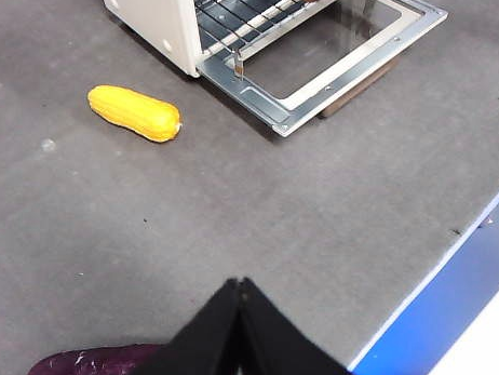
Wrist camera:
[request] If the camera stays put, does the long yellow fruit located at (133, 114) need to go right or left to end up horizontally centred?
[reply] right
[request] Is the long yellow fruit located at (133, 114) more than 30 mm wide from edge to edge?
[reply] yes
